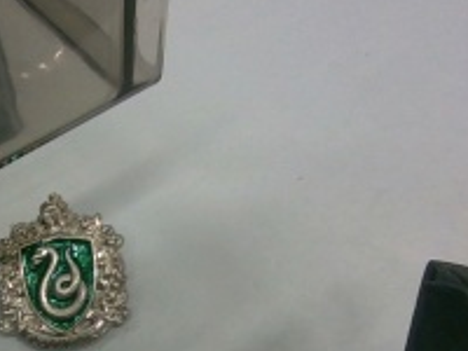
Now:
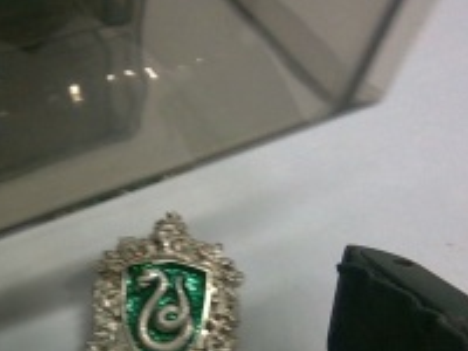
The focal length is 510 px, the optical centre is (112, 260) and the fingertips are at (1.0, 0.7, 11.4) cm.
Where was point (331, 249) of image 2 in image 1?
[203, 199]
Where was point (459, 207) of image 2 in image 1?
[306, 144]
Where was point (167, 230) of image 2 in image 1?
[50, 211]
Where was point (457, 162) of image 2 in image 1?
[300, 106]
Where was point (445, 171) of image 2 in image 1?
[291, 116]
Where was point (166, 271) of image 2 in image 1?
[55, 246]
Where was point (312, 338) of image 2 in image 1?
[193, 279]
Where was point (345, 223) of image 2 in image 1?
[212, 175]
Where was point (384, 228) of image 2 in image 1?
[245, 174]
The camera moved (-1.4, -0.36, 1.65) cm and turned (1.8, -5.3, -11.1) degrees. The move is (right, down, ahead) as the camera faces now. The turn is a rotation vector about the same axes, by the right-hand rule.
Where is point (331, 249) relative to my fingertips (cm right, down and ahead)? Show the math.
Match in image 1: (203, 199)
Lens distortion: small
With the camera's turn undone = (203, 199) rotated by (-1.8, 5.3, 11.1) degrees = (261, 238)
Disparity in x = 261 - 331 = -70 px
Pixels from centre = 261 - 112 = 149 px
Depth = (focal length * move right - pixels from centre * move ahead) / disparity = (510 * (-1.4) - 149 * 1.65) / (-70) = (-714 - 245.85) / (-70) = -959.85 / (-70) = 13.7 cm
Right of the camera = (x - centre x) * depth / focal length = (331 - 112) * 13.7 / 510 = 5.9 cm
Down from the camera = (y - centre y) * depth / focal length = (249 - 260) * 13.7 / 510 = -0.3 cm
Offset = (right, down, depth) - fingertips = (5.9, -0.3, 13.7) - (1.0, 0.7, 11.4) = (4.9, -1.0, 2.3) cm
Would the fingertips close on that exact spot? no
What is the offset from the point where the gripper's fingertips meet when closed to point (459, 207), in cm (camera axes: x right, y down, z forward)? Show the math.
Match in image 1: (306, 144)
Lens distortion: small
With the camera's turn undone = (306, 144) rotated by (-1.8, 5.3, 11.1) degrees = (379, 202)
Disparity in x = 379 - 459 = -80 px
Pixels from centre = 379 - 112 = 267 px
Depth = (focal length * move right - pixels from centre * move ahead) / disparity = (510 * (-1.4) - 267 * 1.65) / (-80) = (-714 - 440.55) / (-80) = -1154.55 / (-80) = 14.4 cm
Right of the camera = (x - centre x) * depth / focal length = (459 - 112) * 14.4 / 510 = 9.8 cm
Down from the camera = (y - centre y) * depth / focal length = (207 - 260) * 14.4 / 510 = -1.5 cm
Offset = (right, down, depth) - fingertips = (9.8, -1.5, 14.4) - (1.0, 0.7, 11.4) = (8.8, -2.2, 3.0) cm
Would the fingertips close on that exact spot? no
